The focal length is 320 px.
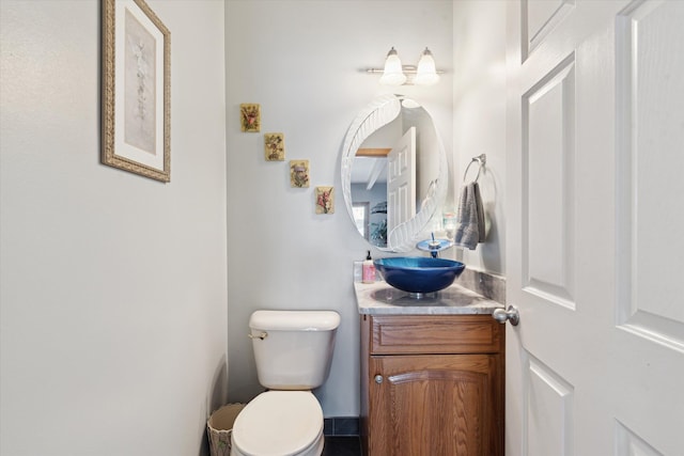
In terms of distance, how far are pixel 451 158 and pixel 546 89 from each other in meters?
1.09

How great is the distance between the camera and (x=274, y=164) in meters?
1.85

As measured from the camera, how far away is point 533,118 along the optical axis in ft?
2.97

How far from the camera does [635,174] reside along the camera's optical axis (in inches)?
22.6

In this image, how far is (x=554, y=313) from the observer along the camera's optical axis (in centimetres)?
80

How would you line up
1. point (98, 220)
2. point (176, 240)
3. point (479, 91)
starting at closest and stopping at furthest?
point (98, 220), point (176, 240), point (479, 91)

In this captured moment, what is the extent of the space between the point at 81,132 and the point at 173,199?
470 mm

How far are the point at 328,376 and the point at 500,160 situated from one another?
4.63 ft

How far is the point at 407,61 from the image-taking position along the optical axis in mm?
1889

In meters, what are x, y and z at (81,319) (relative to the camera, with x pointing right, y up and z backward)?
(-0.60, -0.21, -0.75)

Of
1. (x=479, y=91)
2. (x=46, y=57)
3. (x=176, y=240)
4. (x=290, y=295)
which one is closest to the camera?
(x=46, y=57)

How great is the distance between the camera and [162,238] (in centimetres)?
112

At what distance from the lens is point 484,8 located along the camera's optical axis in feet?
4.90

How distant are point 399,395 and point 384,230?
0.89 meters

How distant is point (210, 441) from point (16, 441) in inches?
42.6

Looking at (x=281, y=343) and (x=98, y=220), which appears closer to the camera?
(x=98, y=220)

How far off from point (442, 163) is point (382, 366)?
47.0 inches

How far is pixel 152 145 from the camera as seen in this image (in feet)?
3.43

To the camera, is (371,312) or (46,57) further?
(371,312)

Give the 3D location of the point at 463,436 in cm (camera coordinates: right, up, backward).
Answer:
(47, -81, -125)

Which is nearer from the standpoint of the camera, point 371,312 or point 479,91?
point 371,312

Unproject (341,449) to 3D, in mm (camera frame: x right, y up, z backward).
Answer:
(-3, -1195, -1743)

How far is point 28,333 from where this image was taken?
62cm
